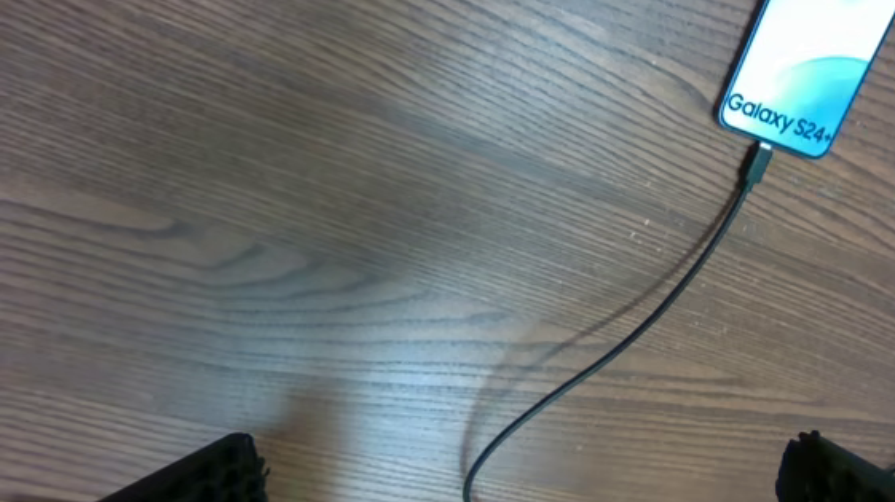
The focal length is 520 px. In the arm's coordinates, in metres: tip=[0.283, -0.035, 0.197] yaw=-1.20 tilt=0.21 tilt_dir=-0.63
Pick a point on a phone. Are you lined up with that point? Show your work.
Phone: pixel (817, 35)
Spot straight below the gripper: (445, 217)
Error right in the image ≈ 0.197 m
Error up in the image ≈ 0.096 m
Image right, in the arm's axes = (cos(yaw), sin(yaw)) = (cos(-1.20), sin(-1.20)) = (0.362, -0.932)
Image up, in the arm's axes = (-sin(yaw), cos(yaw)) = (0.932, 0.362)
Move = error right * image right + error up * image up = 0.197 * (0.362, -0.932) + 0.096 * (0.932, 0.362) = (0.161, -0.149) m
Target = tip + move = (0.283, -0.035) + (0.161, -0.149) = (0.444, -0.184) m
Length of the move = sqrt(0.161^2 + (-0.149)^2) = 0.219 m
Lined up (within 0.02 m)? 0.219 >= 0.02, so no
